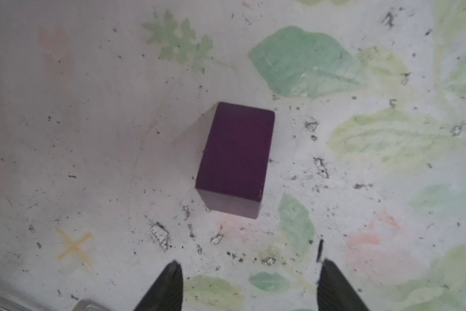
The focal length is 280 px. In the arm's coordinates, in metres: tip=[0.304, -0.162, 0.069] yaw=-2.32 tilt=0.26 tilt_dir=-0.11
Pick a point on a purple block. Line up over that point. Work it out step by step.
Purple block: at (232, 172)
Spot straight below the gripper: (266, 193)
Gap right in the picture ≈ -0.012 m
Gap up in the picture ≈ 0.022 m
Picture right, in the arm's axes = (cos(yaw), sin(yaw)) = (cos(-2.32), sin(-2.32)) = (-0.681, -0.732)
Picture up, in the arm's axes = (-sin(yaw), cos(yaw)) = (0.732, -0.681)
Move = gap right × picture right + gap up × picture up = -0.012 × (-0.681, -0.732) + 0.022 × (0.732, -0.681) = (0.024, -0.006) m
Goal = tip + move = (0.304, -0.162) + (0.024, -0.006) = (0.328, -0.168) m
Length of the move = √(0.024² + (-0.006)²) = 0.025 m
Lined up before moving (within 0.02 m)? 0.025 ≥ 0.02, so no
